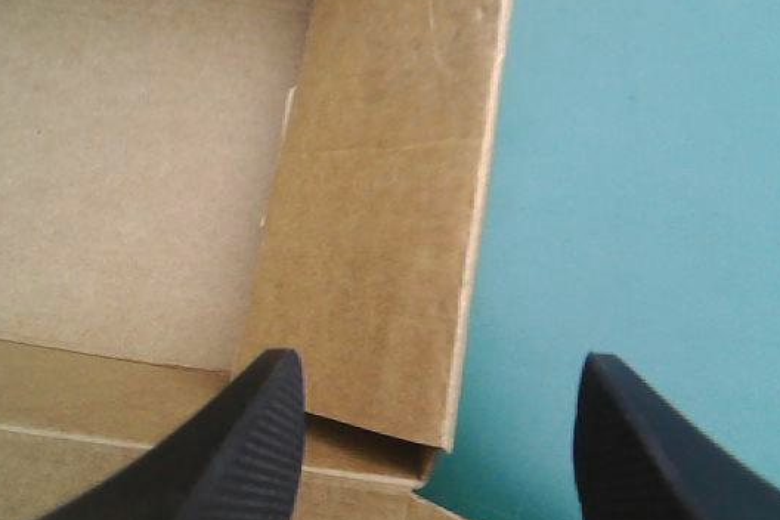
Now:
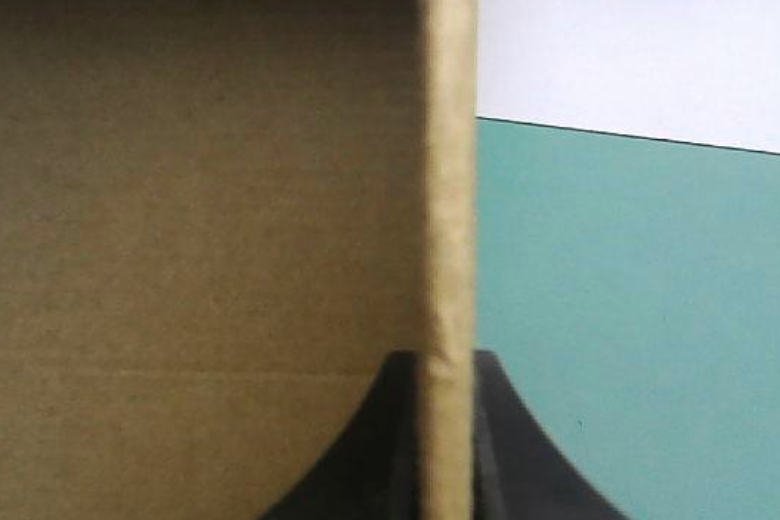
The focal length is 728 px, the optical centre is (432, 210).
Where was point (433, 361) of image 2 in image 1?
moved
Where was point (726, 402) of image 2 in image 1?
out of view
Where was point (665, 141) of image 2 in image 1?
out of view
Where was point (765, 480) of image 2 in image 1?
out of view
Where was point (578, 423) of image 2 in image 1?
[613, 96]
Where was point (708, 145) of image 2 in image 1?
out of view
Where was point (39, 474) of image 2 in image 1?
out of view
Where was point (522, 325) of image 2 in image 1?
out of view
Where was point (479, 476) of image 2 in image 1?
on the gripper
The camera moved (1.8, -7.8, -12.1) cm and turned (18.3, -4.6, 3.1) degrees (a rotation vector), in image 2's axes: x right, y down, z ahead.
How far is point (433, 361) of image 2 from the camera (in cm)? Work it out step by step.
Same point in image 1: it moved, so can't triangulate
Depth by eye ≈ 7.7 cm
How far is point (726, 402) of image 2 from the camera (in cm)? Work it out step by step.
Same point in image 1: out of view, so can't triangulate
Depth by eye ≈ 42.7 cm
